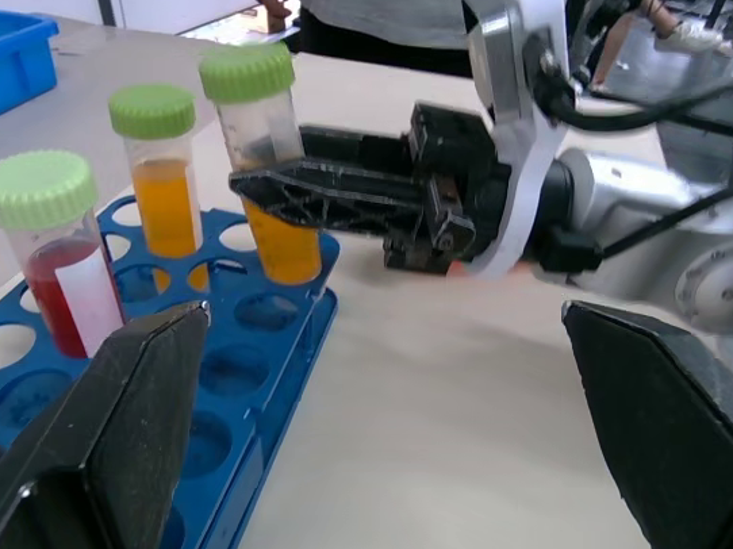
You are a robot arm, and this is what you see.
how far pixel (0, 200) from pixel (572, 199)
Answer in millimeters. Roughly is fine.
Around 209 mm.
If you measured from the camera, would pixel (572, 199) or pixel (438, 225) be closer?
Pixel (438, 225) is in front.
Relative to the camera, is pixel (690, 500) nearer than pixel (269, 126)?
Yes
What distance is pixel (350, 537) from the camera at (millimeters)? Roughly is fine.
It's about 200 mm away.
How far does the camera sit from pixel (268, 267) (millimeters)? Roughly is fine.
Estimated at 248 mm.
